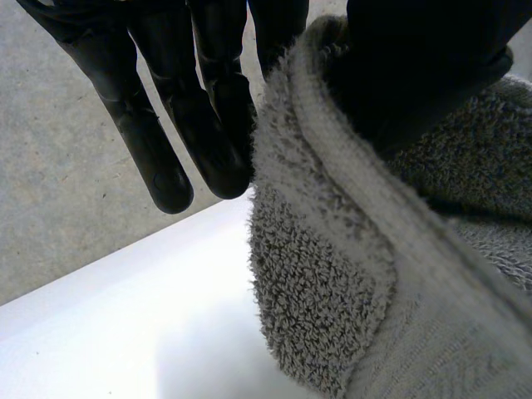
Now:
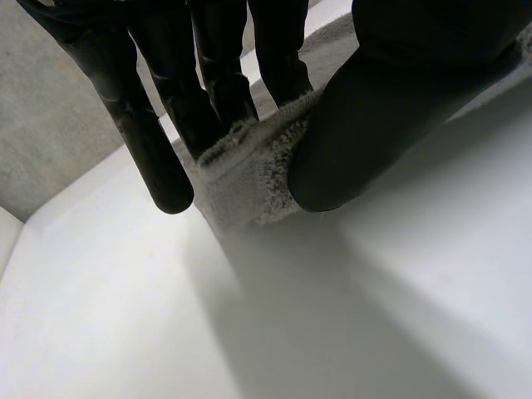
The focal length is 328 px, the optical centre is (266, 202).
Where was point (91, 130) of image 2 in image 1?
[28, 256]
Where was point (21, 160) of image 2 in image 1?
out of view
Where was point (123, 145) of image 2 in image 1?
[61, 278]
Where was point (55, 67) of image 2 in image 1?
[8, 186]
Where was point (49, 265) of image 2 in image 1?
out of view
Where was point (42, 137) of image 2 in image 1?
out of view
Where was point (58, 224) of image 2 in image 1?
out of view
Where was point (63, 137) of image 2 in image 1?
out of view
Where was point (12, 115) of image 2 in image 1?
out of view
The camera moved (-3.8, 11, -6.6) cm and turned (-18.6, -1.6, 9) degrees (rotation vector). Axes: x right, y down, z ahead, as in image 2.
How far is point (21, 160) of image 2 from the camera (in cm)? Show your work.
Same point in image 1: out of view, so can't triangulate
Depth: about 58.9 cm
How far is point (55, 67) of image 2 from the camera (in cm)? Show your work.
Same point in image 1: (8, 186)
Lens distortion: small
With the camera's turn undone = (8, 186) rotated by (18.6, 1.6, -9) degrees = (2, 118)
Shift in x = 2 - 55 = -53 px
Pixels from centre = 2 - 266 = -264 px
Depth = (focal length * move right - pixels from centre * move ahead) / shift = (328 * (-3.8) - (-264) * (-6.6)) / (-53) = (-1246.4 - 1742.4) / (-53) = -2988.8 / (-53) = 56.4 cm
